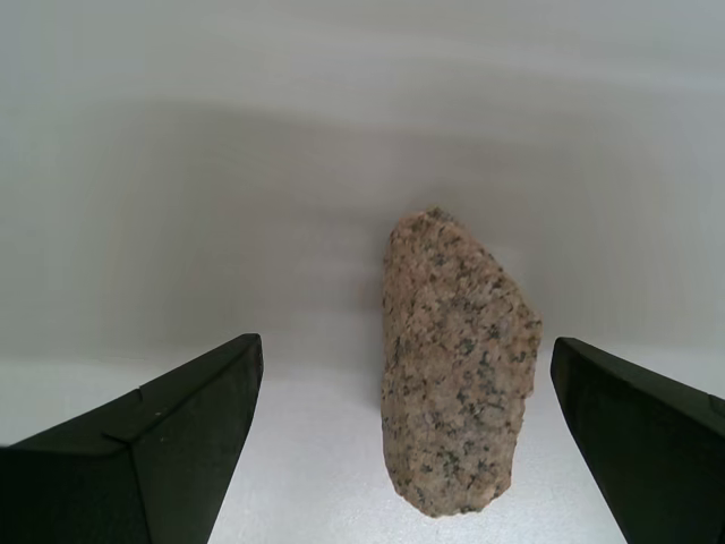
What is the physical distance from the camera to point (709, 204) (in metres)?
0.14

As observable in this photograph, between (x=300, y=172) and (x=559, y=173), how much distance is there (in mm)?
78

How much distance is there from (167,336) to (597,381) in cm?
11.2

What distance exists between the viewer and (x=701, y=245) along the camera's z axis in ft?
0.45

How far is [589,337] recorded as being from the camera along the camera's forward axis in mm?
137

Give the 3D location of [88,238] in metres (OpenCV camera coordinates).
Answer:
(-0.081, -0.010, 0.126)

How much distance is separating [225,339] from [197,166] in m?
0.05

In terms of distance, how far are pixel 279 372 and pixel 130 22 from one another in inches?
4.28

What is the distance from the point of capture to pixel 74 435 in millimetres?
59

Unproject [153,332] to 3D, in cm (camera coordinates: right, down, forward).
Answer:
(-6.3, 1.8, 12.8)

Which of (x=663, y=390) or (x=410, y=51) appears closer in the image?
(x=663, y=390)

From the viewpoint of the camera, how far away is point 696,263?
138 mm

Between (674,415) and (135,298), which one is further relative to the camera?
(135,298)

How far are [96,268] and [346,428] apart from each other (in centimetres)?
8.7

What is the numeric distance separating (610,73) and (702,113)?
32 millimetres

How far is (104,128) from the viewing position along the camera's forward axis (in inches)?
4.91

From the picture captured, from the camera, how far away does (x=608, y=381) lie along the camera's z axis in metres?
0.08

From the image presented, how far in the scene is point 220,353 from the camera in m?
0.09

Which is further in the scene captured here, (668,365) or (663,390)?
(668,365)

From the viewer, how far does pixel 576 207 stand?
13.5 cm

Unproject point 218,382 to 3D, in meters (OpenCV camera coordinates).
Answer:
(-0.028, 0.021, 0.082)
